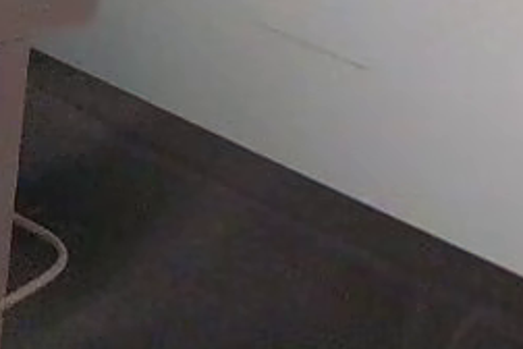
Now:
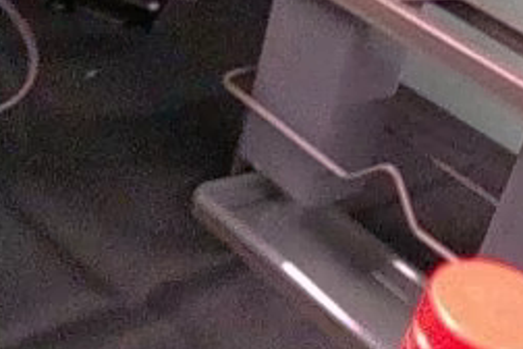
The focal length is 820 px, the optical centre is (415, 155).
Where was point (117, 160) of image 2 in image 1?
out of view
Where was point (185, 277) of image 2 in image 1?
out of view
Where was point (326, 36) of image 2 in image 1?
out of view
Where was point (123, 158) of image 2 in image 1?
out of view
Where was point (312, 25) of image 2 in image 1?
out of view
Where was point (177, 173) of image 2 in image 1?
out of view
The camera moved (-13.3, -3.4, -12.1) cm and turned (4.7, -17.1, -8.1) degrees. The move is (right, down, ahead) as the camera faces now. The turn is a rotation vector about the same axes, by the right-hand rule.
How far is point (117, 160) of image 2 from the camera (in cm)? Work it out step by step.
In image 1: out of view, so can't triangulate
Estimated depth: about 46.0 cm
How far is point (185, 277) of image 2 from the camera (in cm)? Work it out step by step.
In image 1: out of view, so can't triangulate
Estimated depth: about 39.6 cm
